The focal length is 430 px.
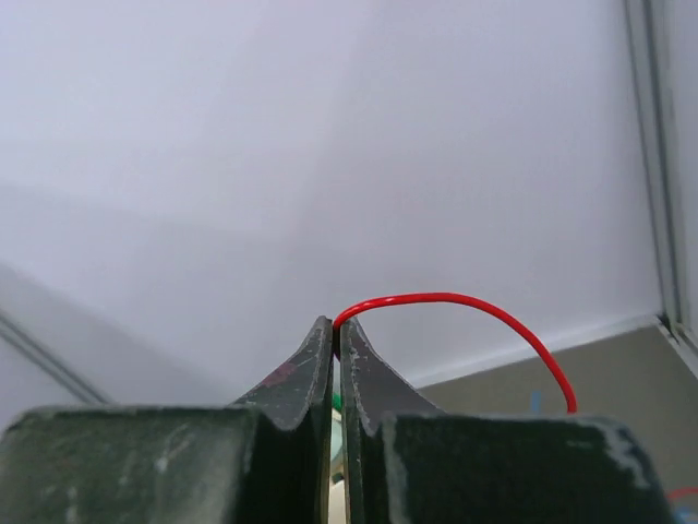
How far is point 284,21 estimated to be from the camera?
1.827ft

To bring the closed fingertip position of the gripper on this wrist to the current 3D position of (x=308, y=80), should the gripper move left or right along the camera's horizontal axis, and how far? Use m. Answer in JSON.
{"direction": "left", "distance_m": 0.053}

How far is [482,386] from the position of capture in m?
0.80

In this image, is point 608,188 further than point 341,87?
Yes

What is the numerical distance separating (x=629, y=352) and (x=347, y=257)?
0.51 metres

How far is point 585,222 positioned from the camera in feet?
2.22

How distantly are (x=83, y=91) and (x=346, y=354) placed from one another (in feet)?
2.33

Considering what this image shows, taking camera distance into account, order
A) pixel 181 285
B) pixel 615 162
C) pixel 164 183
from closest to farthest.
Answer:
1. pixel 615 162
2. pixel 164 183
3. pixel 181 285

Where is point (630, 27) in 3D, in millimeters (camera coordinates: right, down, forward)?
(351, -296, 526)

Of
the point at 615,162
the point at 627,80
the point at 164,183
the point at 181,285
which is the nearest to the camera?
the point at 627,80

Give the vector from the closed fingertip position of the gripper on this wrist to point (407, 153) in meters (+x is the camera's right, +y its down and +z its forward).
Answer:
(0.091, -0.188, 0.491)

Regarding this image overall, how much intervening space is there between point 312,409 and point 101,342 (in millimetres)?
1000

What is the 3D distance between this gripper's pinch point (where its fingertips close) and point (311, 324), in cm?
70.0

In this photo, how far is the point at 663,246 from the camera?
2.180ft

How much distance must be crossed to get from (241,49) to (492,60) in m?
0.34

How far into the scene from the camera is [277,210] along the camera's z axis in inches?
27.90

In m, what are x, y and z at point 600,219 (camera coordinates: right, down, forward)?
(0.400, -0.072, 0.673)

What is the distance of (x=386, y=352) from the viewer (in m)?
0.86

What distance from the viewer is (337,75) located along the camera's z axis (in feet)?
1.93

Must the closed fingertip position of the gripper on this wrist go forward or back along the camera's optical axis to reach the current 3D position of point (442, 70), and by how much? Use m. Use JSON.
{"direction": "forward", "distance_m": 0.425}

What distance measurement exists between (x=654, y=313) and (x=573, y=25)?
52.3cm

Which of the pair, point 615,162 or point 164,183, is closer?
point 615,162

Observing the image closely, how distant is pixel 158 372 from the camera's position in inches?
37.49

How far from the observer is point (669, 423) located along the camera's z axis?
1.980 ft

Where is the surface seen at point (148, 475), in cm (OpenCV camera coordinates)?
(-1.4, 1.5, 3.0)

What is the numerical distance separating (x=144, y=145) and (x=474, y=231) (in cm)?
54.5

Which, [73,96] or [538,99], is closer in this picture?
[538,99]
